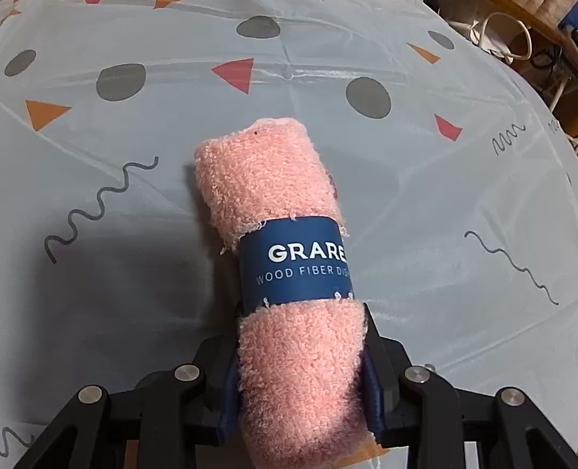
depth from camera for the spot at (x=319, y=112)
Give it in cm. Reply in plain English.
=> The distance from the camera to the spot at (x=319, y=112) is 17.8cm.
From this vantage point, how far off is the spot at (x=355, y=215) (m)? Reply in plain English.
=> The depth of the spot at (x=355, y=215) is 0.155m.
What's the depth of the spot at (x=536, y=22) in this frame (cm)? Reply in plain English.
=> The spot at (x=536, y=22) sits 47.7cm from the camera.
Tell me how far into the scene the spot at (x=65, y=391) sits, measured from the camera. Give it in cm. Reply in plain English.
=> The depth of the spot at (x=65, y=391) is 9.5cm.
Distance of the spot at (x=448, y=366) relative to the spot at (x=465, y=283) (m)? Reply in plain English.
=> Measured point to point, the spot at (x=465, y=283) and the spot at (x=448, y=366) are 0.046m apart.
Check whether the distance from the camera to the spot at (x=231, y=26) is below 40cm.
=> Yes
